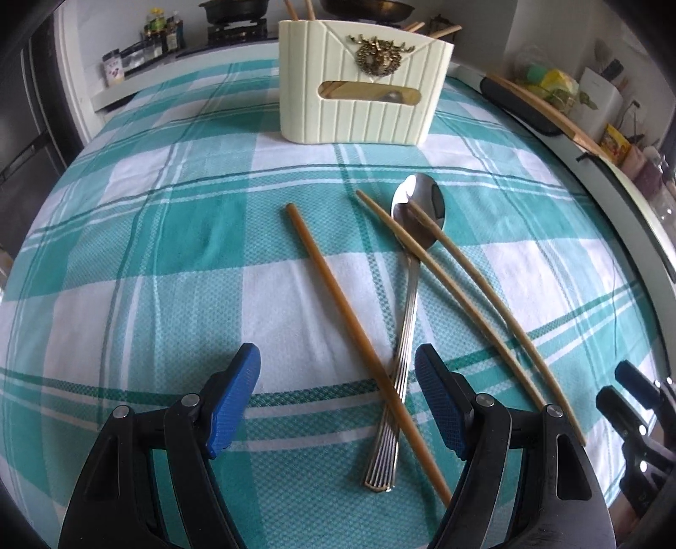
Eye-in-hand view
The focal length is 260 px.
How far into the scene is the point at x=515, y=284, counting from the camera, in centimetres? The depth is 16.1 centimetres.
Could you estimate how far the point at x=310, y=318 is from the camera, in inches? 5.4 inches, roughly.
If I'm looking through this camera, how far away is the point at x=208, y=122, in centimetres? Estimated at 25.6 centimetres.
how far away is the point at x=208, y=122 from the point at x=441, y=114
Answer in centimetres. 33.4 centimetres or so.
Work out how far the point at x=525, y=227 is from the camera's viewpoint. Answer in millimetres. Approximately 198 millimetres.
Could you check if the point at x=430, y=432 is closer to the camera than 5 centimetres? no
